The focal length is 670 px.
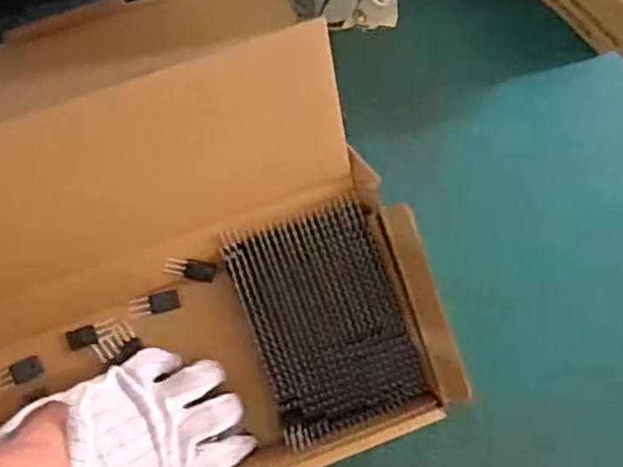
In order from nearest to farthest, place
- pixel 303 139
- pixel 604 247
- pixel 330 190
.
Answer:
pixel 303 139, pixel 330 190, pixel 604 247

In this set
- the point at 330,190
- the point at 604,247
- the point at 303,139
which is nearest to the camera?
the point at 303,139

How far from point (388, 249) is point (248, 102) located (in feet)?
0.524

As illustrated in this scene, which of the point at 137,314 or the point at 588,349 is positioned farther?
the point at 588,349

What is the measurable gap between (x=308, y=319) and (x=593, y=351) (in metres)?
0.278

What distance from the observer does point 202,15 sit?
49.2 cm

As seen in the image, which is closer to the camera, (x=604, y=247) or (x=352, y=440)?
(x=352, y=440)

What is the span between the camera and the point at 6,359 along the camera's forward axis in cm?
51.5

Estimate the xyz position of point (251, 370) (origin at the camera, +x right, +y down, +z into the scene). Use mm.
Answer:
(-47, 108, 532)

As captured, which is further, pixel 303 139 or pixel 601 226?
pixel 601 226

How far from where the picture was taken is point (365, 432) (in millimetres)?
502

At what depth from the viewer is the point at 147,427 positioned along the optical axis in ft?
1.460

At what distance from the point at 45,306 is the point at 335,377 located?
0.226 meters

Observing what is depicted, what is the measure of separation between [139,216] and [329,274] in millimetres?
147

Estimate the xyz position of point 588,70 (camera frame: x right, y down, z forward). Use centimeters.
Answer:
(24.4, -14.4, 58.4)

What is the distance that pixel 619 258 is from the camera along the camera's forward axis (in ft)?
1.974

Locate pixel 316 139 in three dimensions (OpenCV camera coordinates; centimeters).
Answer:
(0.3, -6.5, 45.8)

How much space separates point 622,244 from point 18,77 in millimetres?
521

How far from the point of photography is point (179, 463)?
45.3cm

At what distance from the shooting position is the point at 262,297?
0.505 m

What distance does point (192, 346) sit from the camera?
528 mm

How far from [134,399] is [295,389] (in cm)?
12.2

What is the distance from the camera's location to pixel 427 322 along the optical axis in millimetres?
489
